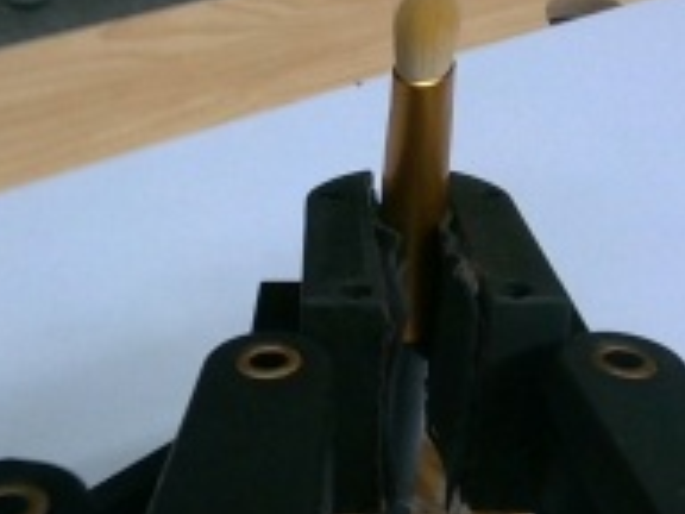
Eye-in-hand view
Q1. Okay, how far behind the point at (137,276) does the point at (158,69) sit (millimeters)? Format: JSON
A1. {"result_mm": 85}

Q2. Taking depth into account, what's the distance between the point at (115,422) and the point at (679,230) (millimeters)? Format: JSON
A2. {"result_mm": 215}

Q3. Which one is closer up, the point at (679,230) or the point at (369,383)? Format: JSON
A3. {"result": "point at (369,383)"}

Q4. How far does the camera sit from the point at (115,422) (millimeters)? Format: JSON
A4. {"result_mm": 232}

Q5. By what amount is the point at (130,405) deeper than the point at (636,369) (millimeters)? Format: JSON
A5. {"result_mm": 162}

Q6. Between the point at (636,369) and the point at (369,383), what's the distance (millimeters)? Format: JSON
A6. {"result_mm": 26}

